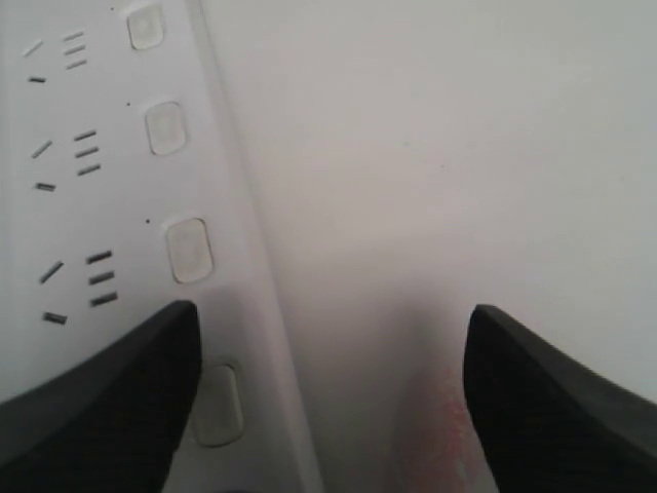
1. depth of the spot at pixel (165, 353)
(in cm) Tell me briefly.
In camera coordinates, the spot at pixel (165, 353) has a depth of 9.8 centimeters.
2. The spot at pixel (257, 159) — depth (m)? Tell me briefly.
From where the picture was taken, the spot at pixel (257, 159) is about 0.173 meters away.
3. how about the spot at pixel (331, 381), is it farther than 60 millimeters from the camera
Yes
